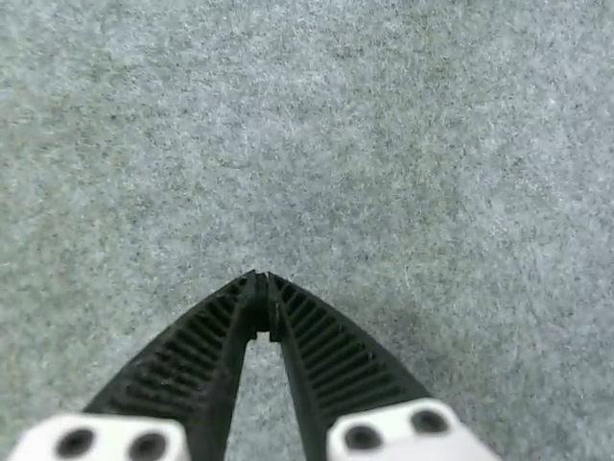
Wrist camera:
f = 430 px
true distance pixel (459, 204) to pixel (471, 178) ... 12 mm.
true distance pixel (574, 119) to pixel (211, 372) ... 176 mm.
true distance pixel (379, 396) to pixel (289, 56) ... 138 mm.
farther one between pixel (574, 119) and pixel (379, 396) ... Pixel (574, 119).
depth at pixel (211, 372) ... 92 mm.
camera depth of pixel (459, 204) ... 171 mm.
